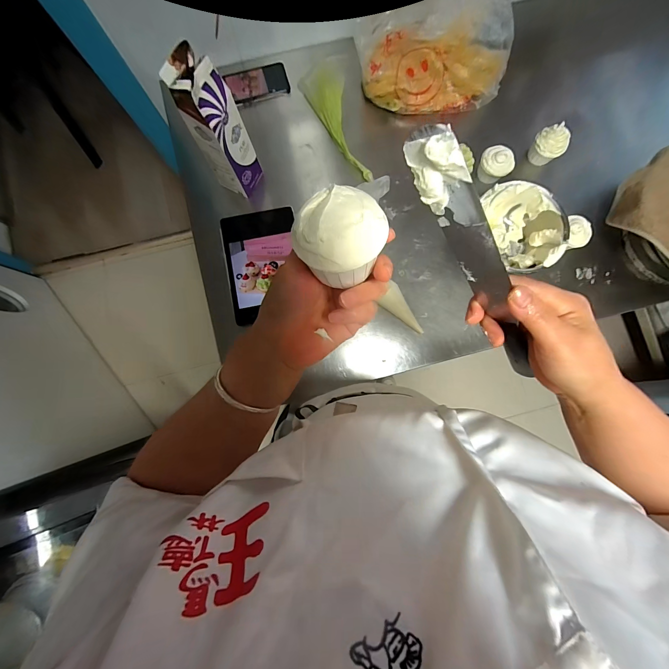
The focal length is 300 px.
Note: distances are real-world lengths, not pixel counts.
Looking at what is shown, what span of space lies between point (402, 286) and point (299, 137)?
0.693 metres

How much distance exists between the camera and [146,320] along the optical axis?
132.9cm

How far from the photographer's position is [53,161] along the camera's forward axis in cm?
123.1

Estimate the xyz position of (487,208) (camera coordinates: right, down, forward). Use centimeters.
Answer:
(31.2, -25.7, 60.6)

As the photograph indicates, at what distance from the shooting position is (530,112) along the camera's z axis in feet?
4.113

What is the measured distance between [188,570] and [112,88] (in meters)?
0.892

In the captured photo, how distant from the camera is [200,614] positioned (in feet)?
0.478

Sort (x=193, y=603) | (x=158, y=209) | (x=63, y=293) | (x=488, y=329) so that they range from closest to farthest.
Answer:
1. (x=193, y=603)
2. (x=488, y=329)
3. (x=63, y=293)
4. (x=158, y=209)

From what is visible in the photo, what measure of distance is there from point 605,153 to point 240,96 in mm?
1330

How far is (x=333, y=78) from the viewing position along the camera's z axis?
633 mm

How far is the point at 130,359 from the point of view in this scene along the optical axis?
4.153ft

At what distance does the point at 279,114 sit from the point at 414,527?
3.496 feet

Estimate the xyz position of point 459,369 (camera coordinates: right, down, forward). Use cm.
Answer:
(46.9, 13.0, 111.5)

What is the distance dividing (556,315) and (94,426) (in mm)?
1223

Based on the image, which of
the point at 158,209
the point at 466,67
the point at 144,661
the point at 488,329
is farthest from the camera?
the point at 158,209

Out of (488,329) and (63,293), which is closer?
(488,329)

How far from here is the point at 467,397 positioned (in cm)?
112.7

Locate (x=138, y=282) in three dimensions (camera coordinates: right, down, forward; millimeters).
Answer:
(-867, -229, 1316)

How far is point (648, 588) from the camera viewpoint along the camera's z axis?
0.152 m

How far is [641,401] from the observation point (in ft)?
0.786

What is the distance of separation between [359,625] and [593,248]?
0.786 metres

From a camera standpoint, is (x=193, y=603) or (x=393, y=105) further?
(x=393, y=105)
